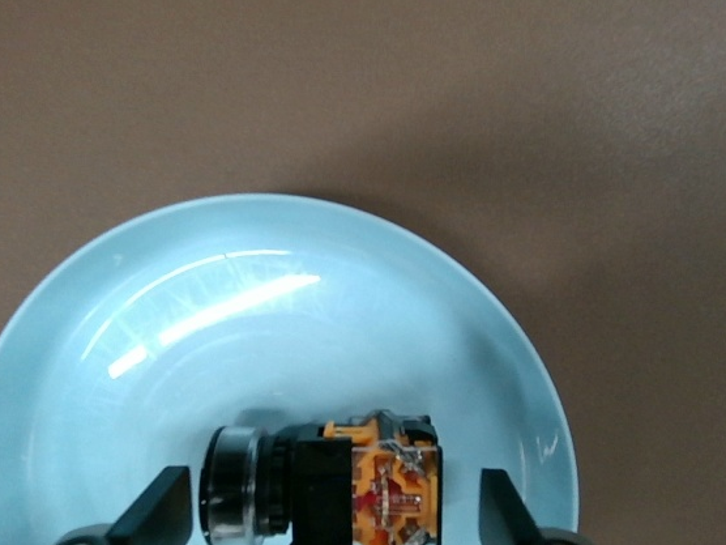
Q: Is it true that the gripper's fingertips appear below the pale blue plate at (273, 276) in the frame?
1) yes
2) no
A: 1
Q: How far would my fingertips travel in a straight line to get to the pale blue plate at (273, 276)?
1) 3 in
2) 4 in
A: 1
